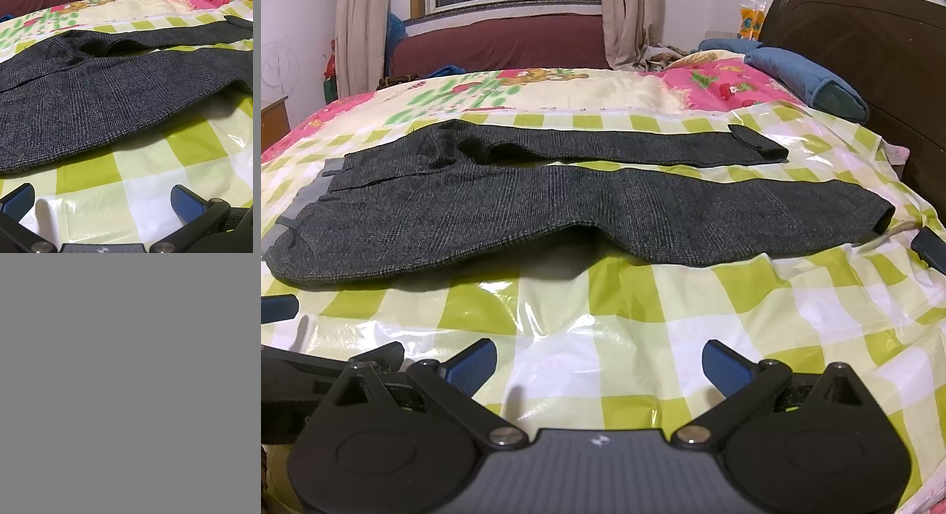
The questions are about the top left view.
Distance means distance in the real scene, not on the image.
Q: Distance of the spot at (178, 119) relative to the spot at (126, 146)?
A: approximately 6.6 centimeters
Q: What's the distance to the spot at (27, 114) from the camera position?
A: approximately 24.6 centimeters
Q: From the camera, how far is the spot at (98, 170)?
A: approximately 17.9 centimeters
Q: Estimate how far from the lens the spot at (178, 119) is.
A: approximately 22.3 centimeters
